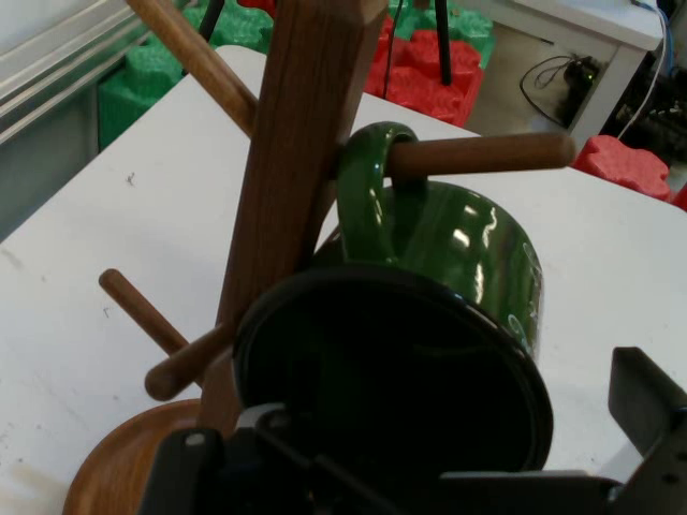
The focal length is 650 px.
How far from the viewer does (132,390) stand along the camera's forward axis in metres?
0.429

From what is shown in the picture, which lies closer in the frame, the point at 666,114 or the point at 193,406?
the point at 193,406

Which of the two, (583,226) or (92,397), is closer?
(92,397)

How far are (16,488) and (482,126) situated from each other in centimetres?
186.5

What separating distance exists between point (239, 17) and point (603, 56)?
0.690 meters

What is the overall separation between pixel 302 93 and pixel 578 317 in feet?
1.592

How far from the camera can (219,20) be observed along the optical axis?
999mm

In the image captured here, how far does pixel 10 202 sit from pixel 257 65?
34.9cm

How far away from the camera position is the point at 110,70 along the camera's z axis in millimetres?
824

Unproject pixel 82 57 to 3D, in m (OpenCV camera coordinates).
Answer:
(-0.294, -0.225, 0.737)

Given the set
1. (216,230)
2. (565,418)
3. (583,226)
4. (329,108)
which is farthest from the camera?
(583,226)

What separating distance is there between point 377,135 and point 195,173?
459 mm

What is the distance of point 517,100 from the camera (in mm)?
2212

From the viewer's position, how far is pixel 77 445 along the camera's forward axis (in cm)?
39.4

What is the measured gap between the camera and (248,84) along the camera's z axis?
0.753 meters

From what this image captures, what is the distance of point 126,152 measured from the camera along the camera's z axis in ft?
1.996

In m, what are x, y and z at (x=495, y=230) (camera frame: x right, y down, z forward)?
(0.047, -0.008, 0.200)

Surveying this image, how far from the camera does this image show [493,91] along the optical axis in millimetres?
2229

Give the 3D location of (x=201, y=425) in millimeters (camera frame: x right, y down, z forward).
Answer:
(-62, 73, 284)

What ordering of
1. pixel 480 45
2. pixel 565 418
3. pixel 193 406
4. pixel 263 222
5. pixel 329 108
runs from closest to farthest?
1. pixel 329 108
2. pixel 263 222
3. pixel 193 406
4. pixel 565 418
5. pixel 480 45

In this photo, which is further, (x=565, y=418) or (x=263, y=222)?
(x=565, y=418)

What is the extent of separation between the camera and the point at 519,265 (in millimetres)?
198

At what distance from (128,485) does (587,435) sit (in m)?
0.327
